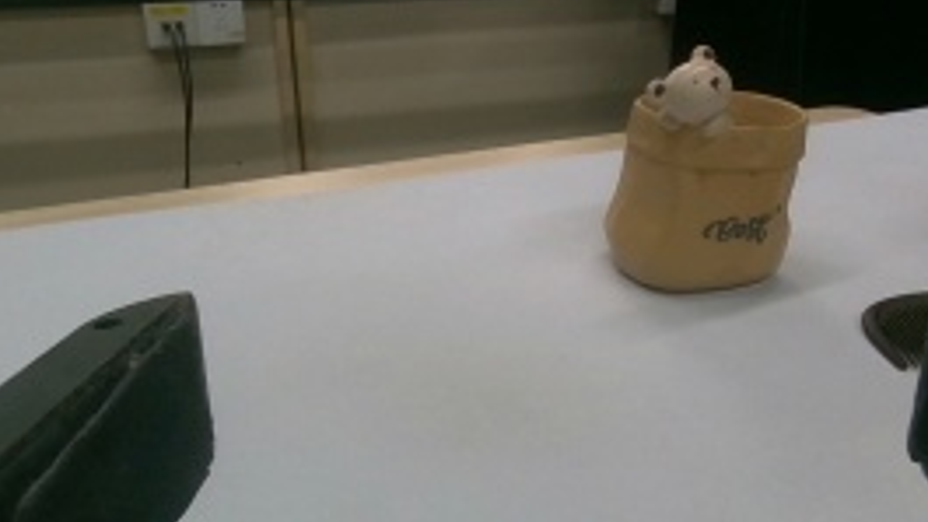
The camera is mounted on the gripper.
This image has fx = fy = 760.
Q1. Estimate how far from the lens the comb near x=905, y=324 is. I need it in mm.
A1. about 322 millimetres

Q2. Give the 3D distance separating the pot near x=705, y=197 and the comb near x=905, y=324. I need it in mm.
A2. about 100 millimetres

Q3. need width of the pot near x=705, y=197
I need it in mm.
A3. about 74 millimetres

